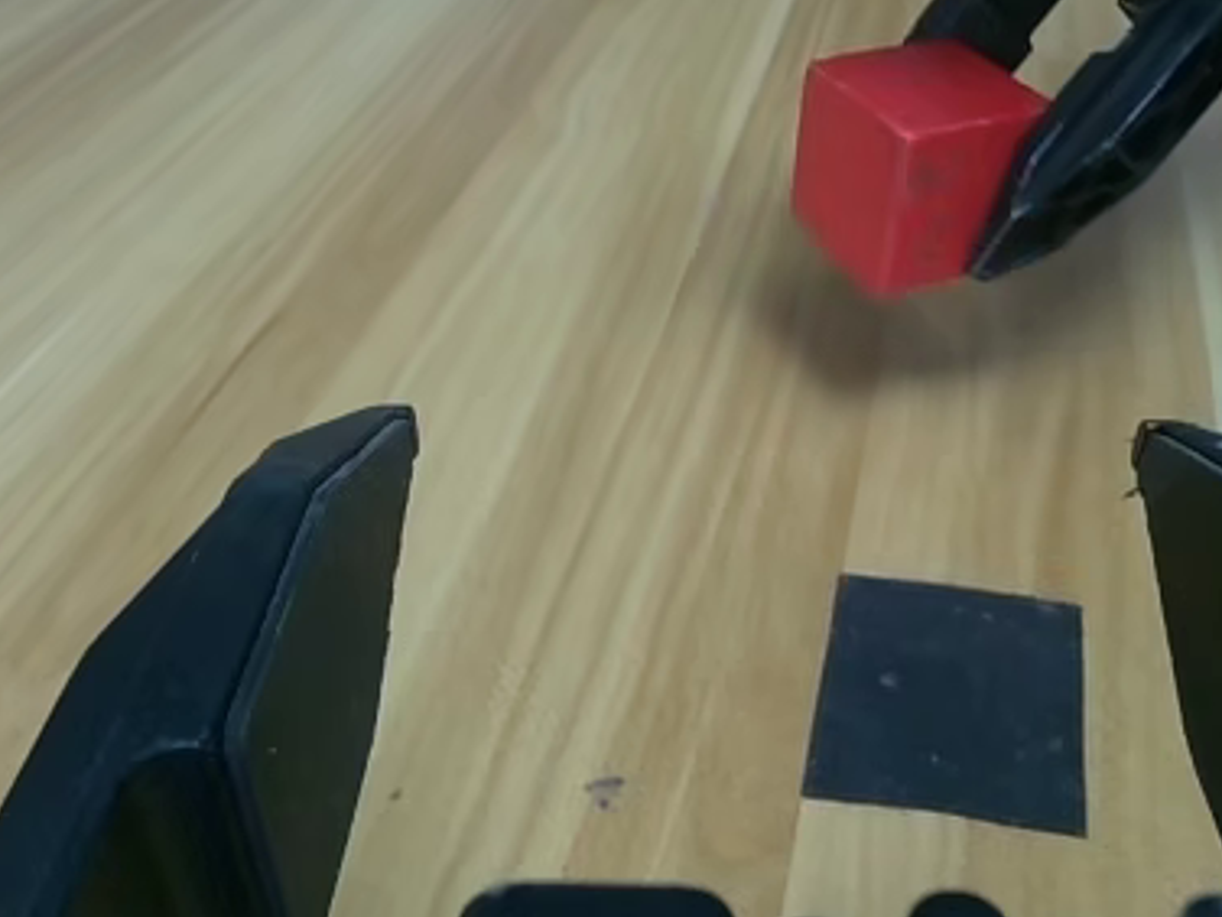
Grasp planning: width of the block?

About 5.0 centimeters.

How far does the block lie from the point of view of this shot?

The camera is 26.9 centimeters from the block.

